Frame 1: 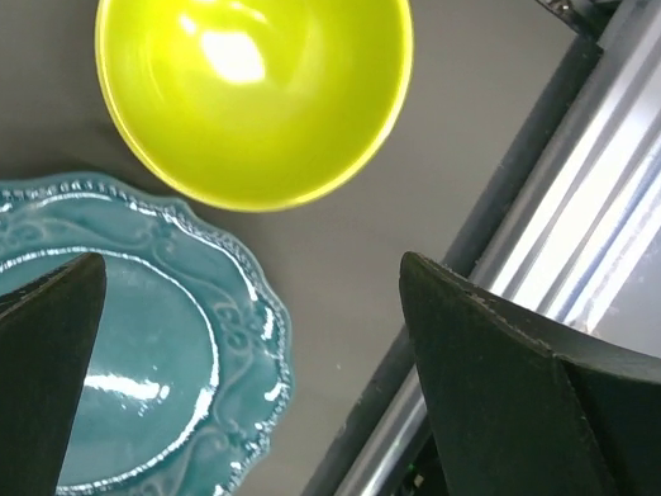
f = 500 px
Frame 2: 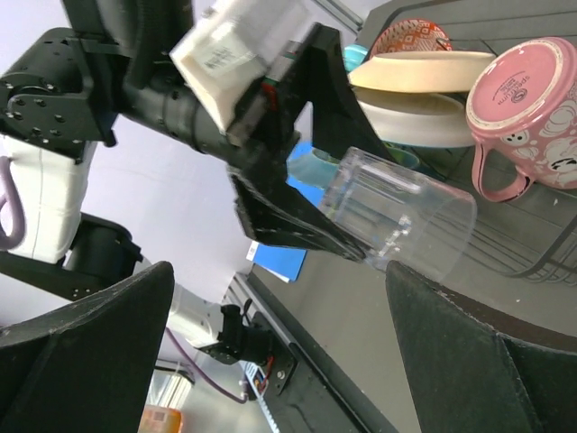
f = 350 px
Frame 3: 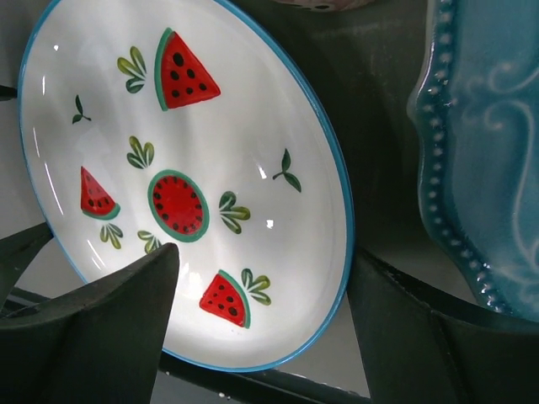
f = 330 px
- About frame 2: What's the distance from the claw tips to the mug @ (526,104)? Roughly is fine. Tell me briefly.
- 242 millimeters.
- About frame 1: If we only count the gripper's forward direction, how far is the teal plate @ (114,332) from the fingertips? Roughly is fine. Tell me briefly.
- Around 22 millimeters to go.
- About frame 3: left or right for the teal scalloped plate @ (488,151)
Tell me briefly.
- Should be right.
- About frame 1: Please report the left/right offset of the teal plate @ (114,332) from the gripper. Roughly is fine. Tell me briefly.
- My estimate is 68 millimeters to the left.
